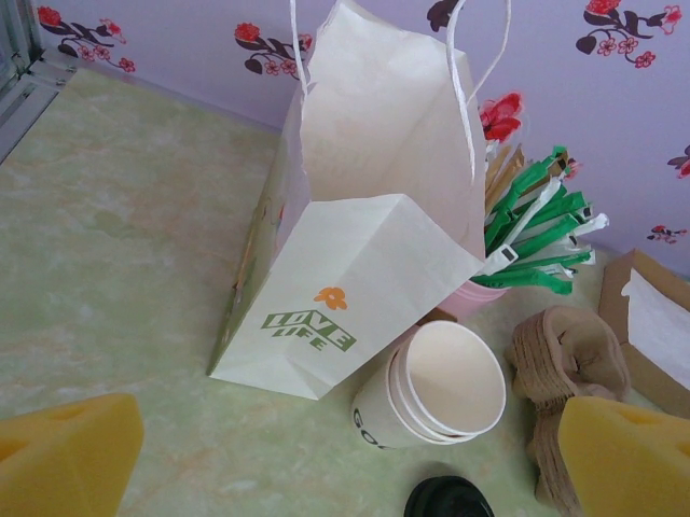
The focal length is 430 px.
Would the cup mostly fit inside a crop of the image's left half?
A. yes B. no
Answer: B
If the image were rotated a full 360 degrees, which side would the cup be on, right or left?
A. right B. left
Answer: A
